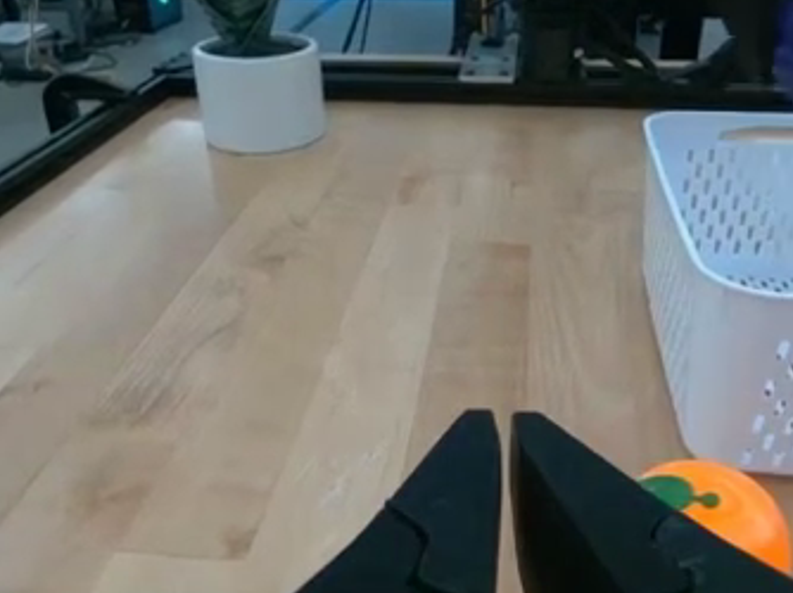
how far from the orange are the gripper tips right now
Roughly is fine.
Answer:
144 mm.
